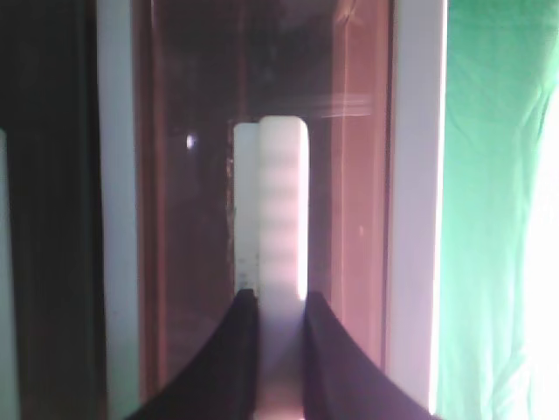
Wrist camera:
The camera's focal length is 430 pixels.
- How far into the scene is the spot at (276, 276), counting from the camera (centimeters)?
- 9.9 centimeters
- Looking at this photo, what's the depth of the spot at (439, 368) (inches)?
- 14.5 inches
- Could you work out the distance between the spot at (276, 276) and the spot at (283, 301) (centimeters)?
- 0.6 centimeters
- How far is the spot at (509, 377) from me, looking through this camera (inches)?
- 14.2 inches
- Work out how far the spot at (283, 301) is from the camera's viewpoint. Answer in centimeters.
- 10.0 centimeters
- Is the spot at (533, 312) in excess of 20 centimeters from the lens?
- yes
